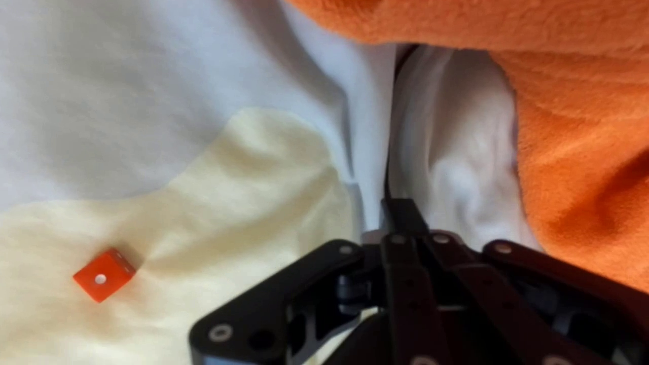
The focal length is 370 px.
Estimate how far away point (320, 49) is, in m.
0.17
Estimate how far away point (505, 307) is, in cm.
8.6
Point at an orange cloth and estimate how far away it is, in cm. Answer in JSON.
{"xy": [566, 44], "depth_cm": 10.9}
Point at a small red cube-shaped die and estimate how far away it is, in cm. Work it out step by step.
Position in the image: (104, 275)
Edges: (93, 260), (117, 290)
Size in the image = √((117 - 93)² + (290 - 260)²) = 38 px
Actual size ≈ 1.6 cm
Distance from the camera = focal length · actual size / size in the image = 370 · 1.6 / 38 = 15.6 cm
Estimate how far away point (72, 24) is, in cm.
15.5
